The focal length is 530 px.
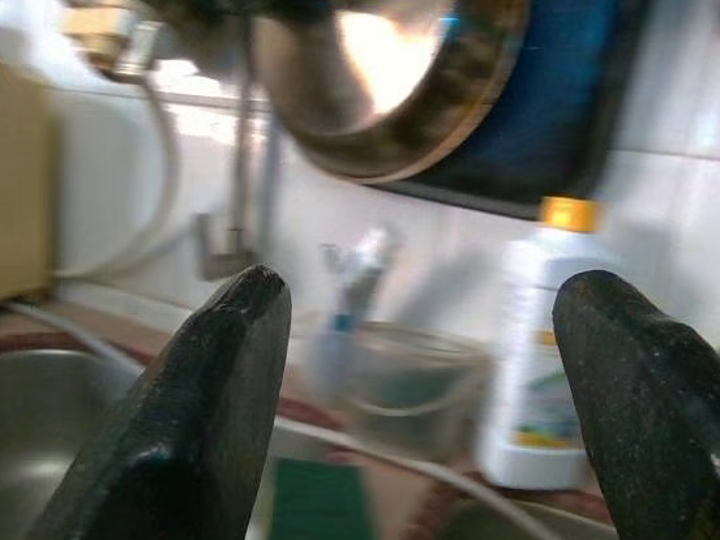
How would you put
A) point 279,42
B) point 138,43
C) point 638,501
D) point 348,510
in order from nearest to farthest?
point 638,501, point 348,510, point 138,43, point 279,42

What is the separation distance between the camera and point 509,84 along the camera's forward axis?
1.335 ft

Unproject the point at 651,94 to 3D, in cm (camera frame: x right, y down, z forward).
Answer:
(24.4, -14.6, 42.6)

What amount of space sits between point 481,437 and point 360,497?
13.4 cm

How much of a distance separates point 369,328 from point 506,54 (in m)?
0.26

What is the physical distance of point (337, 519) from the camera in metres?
0.31

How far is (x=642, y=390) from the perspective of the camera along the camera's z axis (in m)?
0.07

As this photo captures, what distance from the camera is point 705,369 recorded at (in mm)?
65

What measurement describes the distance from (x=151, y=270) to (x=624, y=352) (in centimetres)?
63.9

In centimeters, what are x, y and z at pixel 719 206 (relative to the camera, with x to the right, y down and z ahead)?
(29.3, -5.2, 41.5)

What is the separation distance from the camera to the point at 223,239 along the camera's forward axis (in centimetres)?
54.8

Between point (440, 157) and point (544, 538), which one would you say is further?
point (440, 157)

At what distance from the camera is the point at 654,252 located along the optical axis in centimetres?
43.5

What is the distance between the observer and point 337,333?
48.4 cm

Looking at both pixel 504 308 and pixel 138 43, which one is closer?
pixel 138 43

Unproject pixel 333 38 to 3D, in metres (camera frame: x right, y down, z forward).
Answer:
(-0.023, -0.197, 0.445)

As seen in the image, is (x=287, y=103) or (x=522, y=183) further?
(x=287, y=103)

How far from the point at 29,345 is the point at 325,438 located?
0.36 metres

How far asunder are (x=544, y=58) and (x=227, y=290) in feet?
1.27

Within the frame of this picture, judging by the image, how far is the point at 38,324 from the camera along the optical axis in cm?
62.0

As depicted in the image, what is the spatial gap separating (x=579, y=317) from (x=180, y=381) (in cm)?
6.9

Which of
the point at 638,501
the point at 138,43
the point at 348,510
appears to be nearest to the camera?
the point at 638,501

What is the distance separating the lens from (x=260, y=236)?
57.9 centimetres
